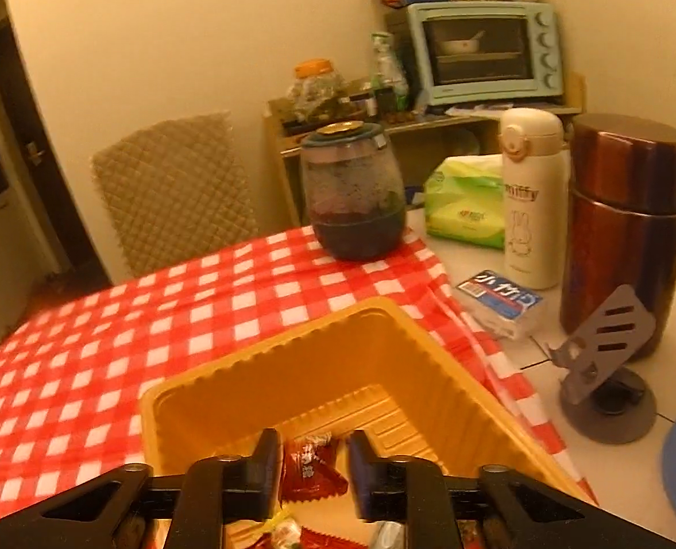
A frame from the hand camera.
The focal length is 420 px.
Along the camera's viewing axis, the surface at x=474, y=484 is 8.3cm out.
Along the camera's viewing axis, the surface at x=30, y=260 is 252.9cm out.
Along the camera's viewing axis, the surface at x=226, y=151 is 113.2cm out.
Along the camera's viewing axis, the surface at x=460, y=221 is 53.2cm out.
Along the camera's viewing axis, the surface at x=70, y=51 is 107.9cm out.
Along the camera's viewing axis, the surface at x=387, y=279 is 49.0cm out.
